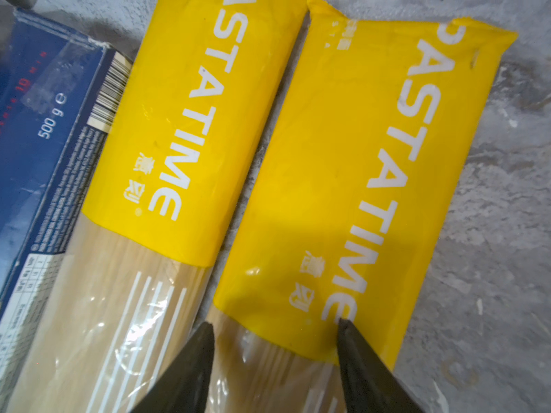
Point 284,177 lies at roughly 10 cm from the camera.
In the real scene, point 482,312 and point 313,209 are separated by 9 cm, point to point.
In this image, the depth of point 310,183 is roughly 10 cm.
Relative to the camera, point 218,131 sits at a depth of 11 cm.
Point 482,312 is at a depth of 10 cm.
